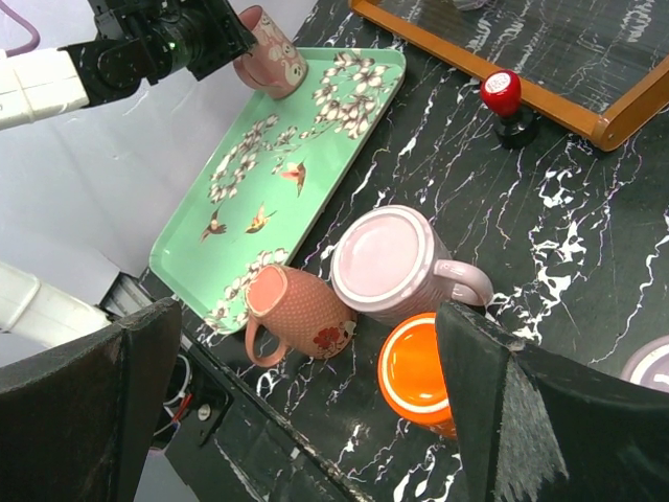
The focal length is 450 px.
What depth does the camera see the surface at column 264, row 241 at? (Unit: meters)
0.620 meters
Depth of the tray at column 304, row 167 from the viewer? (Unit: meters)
0.638 meters
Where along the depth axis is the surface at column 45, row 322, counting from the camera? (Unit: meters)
0.441 meters
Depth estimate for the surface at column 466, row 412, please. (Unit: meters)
0.118 meters
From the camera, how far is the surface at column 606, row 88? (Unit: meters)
0.435 meters
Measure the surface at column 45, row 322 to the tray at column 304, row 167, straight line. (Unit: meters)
0.366 meters
